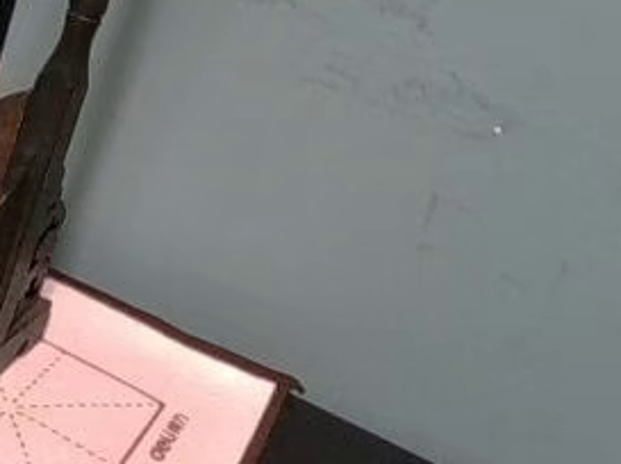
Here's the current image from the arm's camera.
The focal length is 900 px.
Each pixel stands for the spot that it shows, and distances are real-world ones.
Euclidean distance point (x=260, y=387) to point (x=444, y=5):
18.7cm
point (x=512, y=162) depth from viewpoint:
39.2cm
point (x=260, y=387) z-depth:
41.8cm
